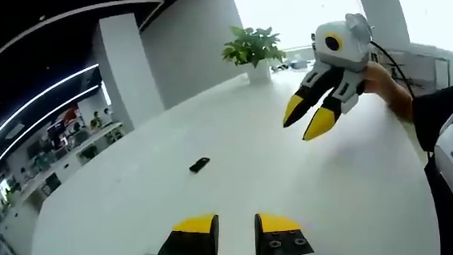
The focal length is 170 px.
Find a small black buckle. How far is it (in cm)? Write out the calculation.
Pixel: (199, 164)
Opposite edges: (190, 172), (208, 158)
Span in the image = sqrt((208 - 190)^2 + (172 - 158)^2) = 23 px
Actual span ≈ 4.4 cm
Distance = focal length * actual span / span in the image = 170 * 4.4 / 23 = 32.5 cm
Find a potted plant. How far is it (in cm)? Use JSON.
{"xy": [253, 46], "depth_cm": 86.3}
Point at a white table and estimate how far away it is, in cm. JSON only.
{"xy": [231, 119], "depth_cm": 49.8}
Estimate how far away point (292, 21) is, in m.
1.772
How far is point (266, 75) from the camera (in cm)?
94.4
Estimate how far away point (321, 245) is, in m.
0.114
